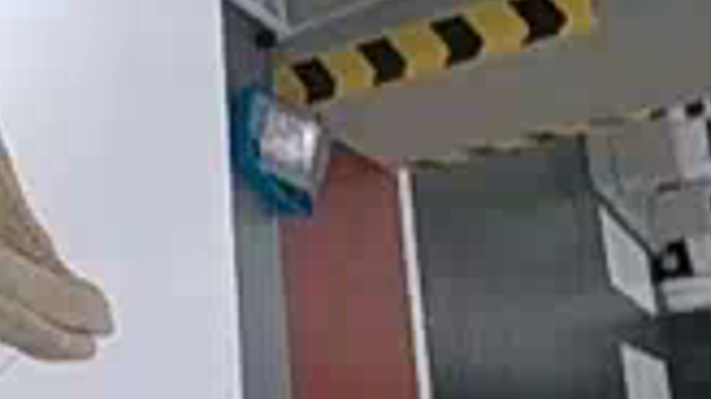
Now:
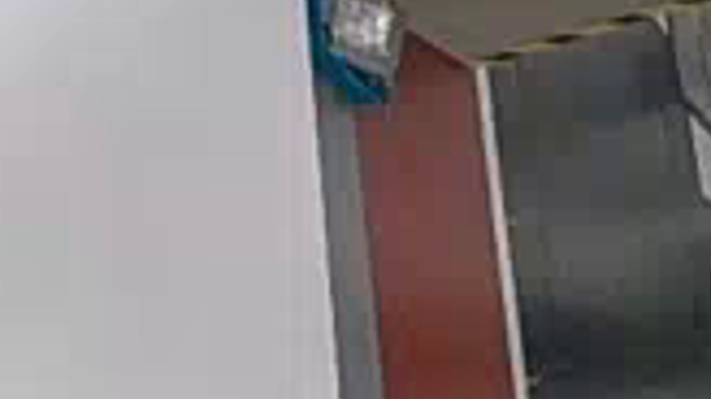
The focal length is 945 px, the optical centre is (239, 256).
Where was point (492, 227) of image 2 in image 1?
[410, 325]
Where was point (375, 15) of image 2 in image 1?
[301, 131]
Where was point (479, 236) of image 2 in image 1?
[397, 335]
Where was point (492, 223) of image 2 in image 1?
[410, 321]
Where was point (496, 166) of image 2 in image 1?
[415, 265]
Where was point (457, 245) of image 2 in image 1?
[376, 344]
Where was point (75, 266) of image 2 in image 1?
out of view
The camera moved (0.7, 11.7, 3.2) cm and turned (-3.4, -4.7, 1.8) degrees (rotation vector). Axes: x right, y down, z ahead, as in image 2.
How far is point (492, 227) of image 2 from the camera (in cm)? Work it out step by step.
In image 1: (410, 325)
Lens distortion: small
Corrected for the turn = (410, 325) rotated by (3.4, 4.7, -1.8) degrees = (492, 263)
Disparity in y = 263 − 227 = 36 px
Pixels from centre = 263 − 256 = 7 px
Depth = (focal length × move down − pixels from centre × move ahead) ÷ disparity = (945 × 11.7 − 7 × 3.2) ÷ 36 = (11056.5 − 22.4) ÷ 36 = 11034.1 ÷ 36 = 306.5 cm
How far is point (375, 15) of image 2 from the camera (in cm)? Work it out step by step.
In image 1: (301, 131)
Lens distortion: small
Corrected for the turn = (301, 131) rotated by (3.4, 4.7, -1.8) degrees = (376, 69)
Disparity in y = 69 − 15 = 54 px
Pixels from centre = 69 − 256 = -187 px
Depth = (focal length × move down − pixels from centre × move ahead) ÷ disparity = (945 × 11.7 − (-187) × 3.2) ÷ 54 = (11056.5 − (-598.4)) ÷ 54 = 11654.9 ÷ 54 = 215.8 cm
